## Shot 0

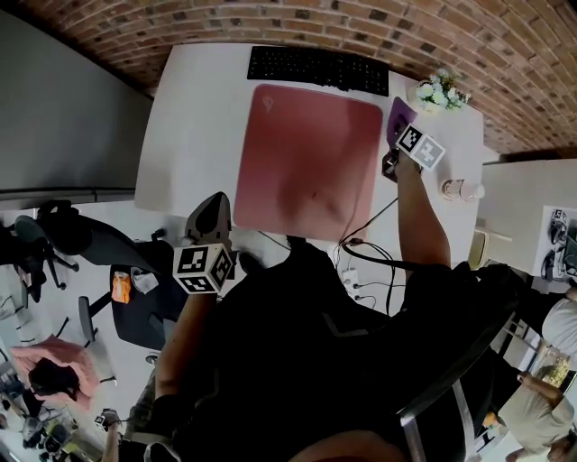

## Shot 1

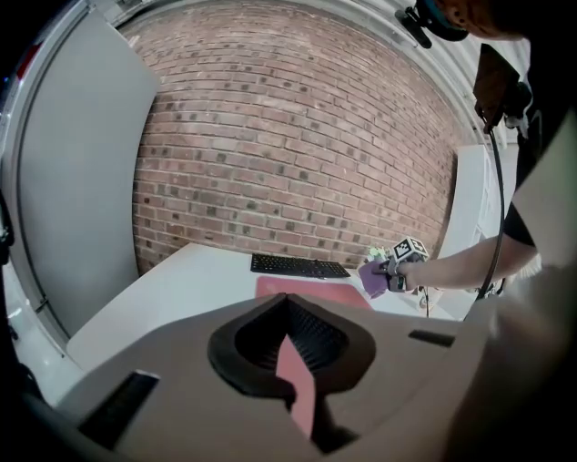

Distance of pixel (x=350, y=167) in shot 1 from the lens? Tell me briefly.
The camera is 59.5 cm from pixel (x=350, y=167) in shot 1.

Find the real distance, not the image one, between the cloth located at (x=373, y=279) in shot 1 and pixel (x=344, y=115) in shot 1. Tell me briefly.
Just about 73.6 cm.

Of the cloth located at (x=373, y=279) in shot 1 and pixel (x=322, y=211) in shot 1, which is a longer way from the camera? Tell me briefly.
Pixel (x=322, y=211) in shot 1 is farther.

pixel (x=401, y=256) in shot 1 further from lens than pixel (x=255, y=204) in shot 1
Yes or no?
No

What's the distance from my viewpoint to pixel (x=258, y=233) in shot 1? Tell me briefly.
The depth is 61.1 cm.

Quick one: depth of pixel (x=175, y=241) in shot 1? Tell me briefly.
I'd estimate 55.4 cm.

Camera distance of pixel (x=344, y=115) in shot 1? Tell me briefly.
It's roughly 51.7 cm from the lens.

